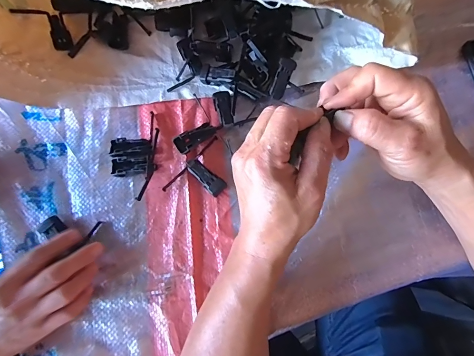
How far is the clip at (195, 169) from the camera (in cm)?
33.4
